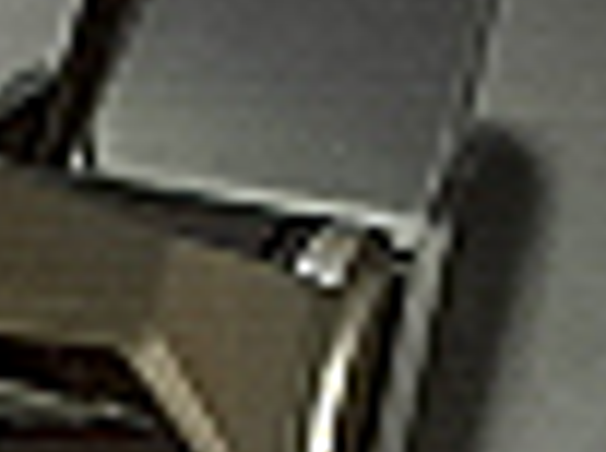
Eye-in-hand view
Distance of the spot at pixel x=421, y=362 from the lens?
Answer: 38.1 cm
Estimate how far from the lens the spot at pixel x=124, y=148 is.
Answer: 51.6 cm
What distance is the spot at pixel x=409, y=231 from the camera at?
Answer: 44.2 cm
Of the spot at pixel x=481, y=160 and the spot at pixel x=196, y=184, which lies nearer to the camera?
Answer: the spot at pixel x=481, y=160
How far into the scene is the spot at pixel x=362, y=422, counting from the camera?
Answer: 36.7 cm
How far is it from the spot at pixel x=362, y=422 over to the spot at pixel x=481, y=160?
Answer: 11.2 cm
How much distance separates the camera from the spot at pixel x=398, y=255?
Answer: 38.8 cm
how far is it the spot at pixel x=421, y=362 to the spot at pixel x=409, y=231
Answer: 7.6 cm
